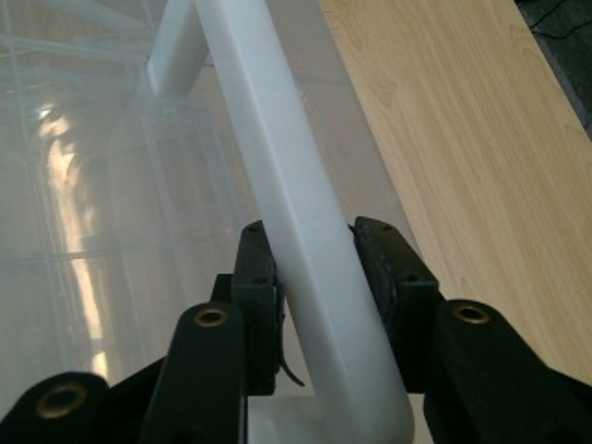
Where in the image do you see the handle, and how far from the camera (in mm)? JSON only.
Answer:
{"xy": [280, 158], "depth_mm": 90}

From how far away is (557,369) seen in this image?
33.8 centimetres

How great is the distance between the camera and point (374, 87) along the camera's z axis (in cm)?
39.2

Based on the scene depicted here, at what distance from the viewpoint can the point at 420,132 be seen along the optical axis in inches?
15.11

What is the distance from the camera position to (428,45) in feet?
1.35

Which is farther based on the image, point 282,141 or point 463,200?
point 463,200

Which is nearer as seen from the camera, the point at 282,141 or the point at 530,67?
the point at 282,141

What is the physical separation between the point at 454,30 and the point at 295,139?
40.8cm

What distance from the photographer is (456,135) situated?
0.39 meters

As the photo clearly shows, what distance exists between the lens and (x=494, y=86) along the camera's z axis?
16.06 inches

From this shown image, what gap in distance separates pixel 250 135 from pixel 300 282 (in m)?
0.04

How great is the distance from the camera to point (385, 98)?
0.39m

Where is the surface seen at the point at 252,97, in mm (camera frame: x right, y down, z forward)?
(-10, -29, 94)

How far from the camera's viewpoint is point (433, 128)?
15.22 inches

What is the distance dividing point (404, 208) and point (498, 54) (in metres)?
0.20

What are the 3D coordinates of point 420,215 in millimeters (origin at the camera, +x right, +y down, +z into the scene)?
(111, -6, 361)
